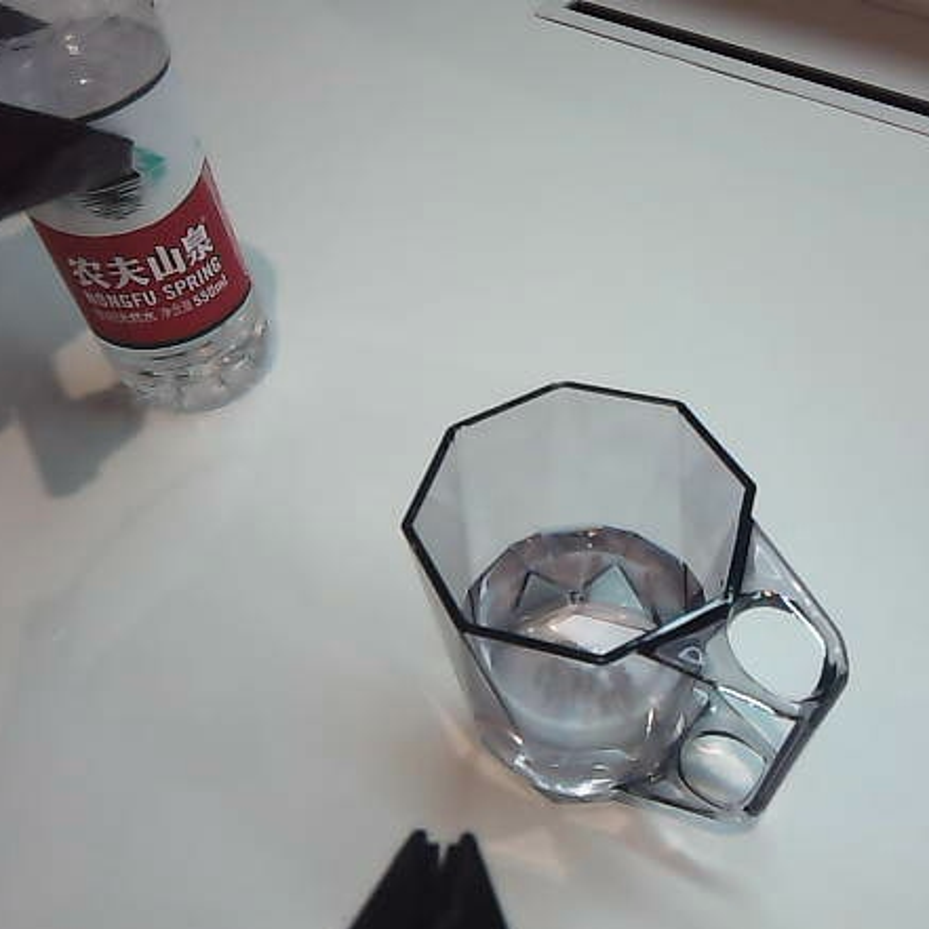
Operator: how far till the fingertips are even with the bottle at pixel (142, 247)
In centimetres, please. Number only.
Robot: 24.4
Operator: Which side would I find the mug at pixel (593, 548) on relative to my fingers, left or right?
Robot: right
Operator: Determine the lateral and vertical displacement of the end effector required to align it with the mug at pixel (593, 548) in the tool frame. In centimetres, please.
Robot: right: 2.2 / down: 7.7
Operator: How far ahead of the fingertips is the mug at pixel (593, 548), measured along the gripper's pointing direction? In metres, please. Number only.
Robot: 0.170
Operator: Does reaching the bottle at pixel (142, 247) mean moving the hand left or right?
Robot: left
